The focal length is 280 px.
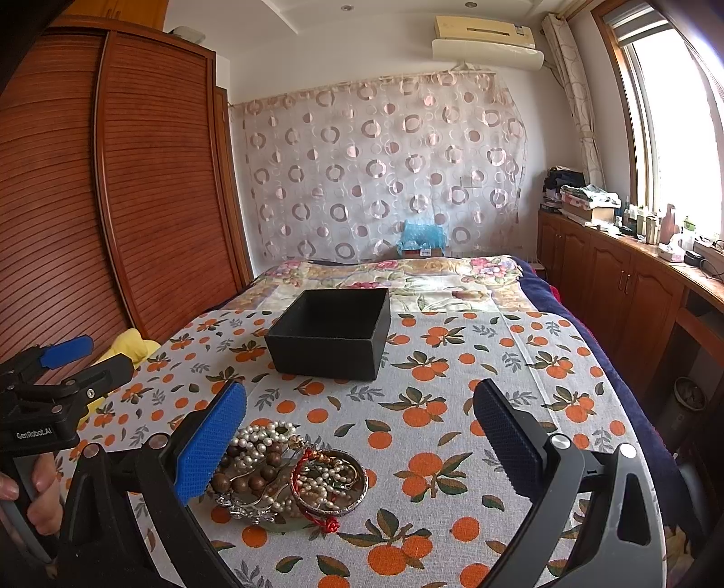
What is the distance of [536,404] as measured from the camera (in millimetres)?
231

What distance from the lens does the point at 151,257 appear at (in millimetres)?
837

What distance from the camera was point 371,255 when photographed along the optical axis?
2248 millimetres

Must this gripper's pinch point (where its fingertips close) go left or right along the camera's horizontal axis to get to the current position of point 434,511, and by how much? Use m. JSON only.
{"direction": "right", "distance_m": 0.054}

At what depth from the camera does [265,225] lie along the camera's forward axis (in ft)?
7.41

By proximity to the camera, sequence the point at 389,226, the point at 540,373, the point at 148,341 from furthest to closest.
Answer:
the point at 389,226 > the point at 148,341 > the point at 540,373

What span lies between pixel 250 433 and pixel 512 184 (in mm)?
2245

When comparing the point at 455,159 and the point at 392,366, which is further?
the point at 455,159

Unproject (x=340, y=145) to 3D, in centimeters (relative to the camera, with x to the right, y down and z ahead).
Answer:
(-15.7, -122.0, 188.6)

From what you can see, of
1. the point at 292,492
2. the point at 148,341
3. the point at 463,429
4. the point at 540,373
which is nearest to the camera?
the point at 292,492

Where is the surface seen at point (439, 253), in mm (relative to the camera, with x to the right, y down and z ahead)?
(570, -376, 1938)

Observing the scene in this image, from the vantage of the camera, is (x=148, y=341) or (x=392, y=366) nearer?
(x=392, y=366)

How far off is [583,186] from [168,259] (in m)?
2.51

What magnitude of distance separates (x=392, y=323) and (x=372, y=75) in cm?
215.6

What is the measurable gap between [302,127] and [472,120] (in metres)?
1.31

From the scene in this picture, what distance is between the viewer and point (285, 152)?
195.8cm

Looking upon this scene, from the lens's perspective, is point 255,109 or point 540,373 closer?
point 540,373

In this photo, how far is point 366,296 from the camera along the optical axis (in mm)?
391

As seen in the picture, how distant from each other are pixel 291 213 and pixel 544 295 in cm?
194.0

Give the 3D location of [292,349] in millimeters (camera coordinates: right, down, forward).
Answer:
(-76, 50, 305)

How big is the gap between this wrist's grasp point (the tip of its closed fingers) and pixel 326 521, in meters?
0.12

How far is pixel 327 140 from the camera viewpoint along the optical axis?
1879 mm

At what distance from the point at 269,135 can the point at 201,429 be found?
243.2 cm

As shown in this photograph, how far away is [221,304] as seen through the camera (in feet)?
3.92

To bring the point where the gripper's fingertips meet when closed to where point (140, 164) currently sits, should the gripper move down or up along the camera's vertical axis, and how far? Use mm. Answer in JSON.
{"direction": "up", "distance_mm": 568}

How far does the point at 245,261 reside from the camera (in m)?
2.33

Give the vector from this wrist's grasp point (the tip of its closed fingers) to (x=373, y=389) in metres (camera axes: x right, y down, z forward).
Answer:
(0.012, 0.055, 0.164)
